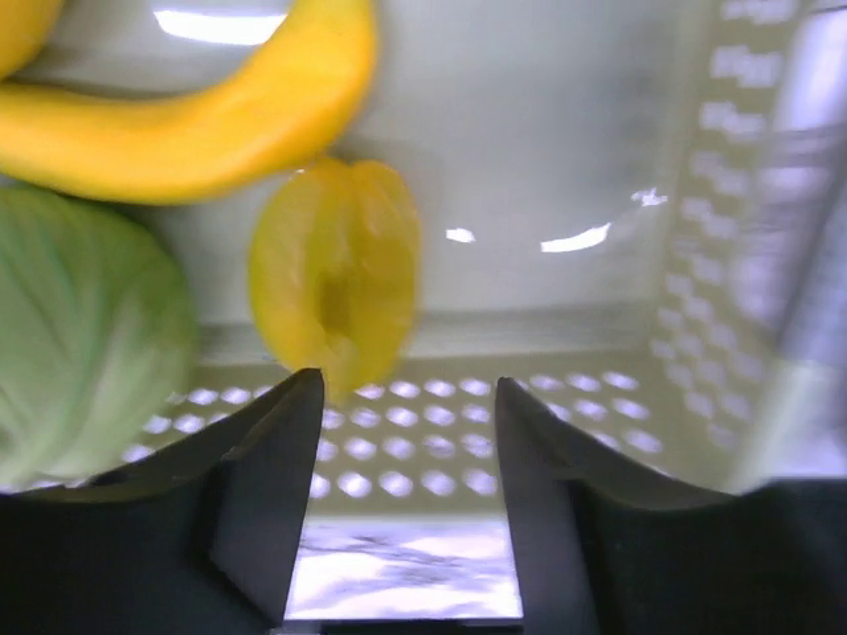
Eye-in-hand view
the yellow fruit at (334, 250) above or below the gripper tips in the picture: above
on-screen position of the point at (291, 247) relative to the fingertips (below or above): above
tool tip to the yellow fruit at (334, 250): 4.7 cm
